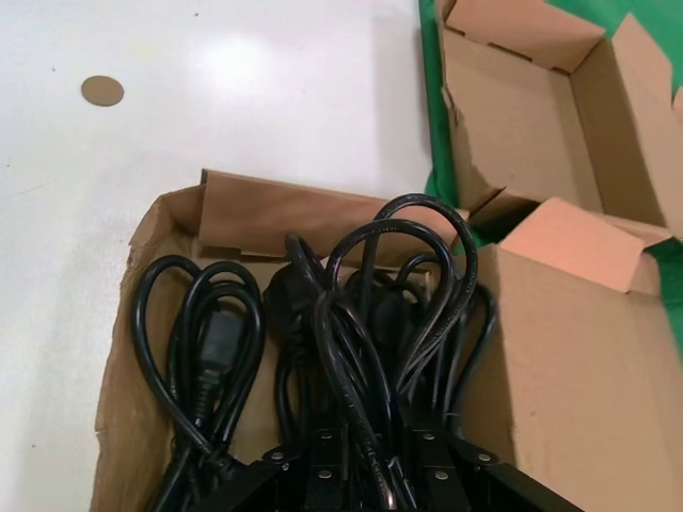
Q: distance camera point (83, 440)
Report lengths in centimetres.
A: 21.5 centimetres
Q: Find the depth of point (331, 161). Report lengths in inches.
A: 13.1 inches
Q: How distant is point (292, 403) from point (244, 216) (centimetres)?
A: 11.6 centimetres
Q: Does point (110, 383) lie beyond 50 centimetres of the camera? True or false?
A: false
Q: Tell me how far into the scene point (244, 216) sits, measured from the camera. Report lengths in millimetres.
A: 248 millimetres
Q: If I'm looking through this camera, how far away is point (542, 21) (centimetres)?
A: 42.7 centimetres
